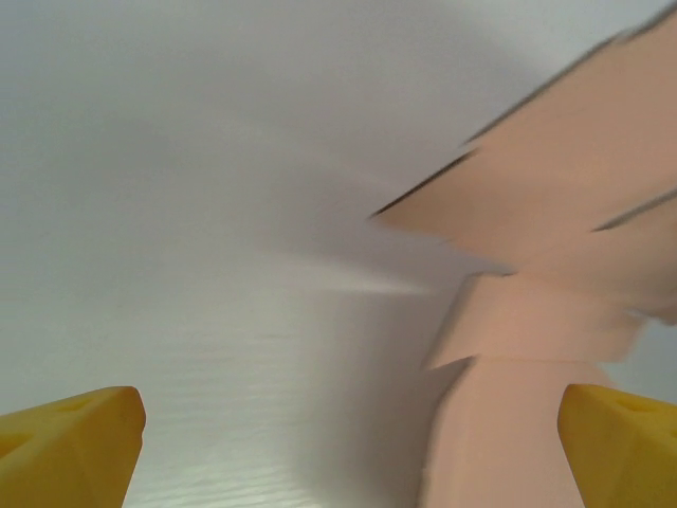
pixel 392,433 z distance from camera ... 202 millimetres
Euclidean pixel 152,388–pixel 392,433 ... 114 millimetres
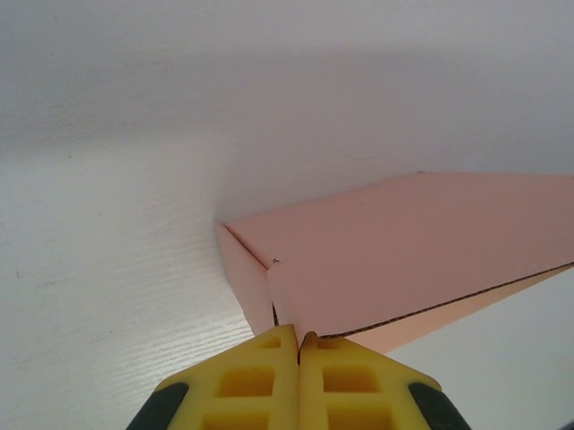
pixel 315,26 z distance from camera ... 211 millimetres
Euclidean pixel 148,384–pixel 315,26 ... 233 millimetres
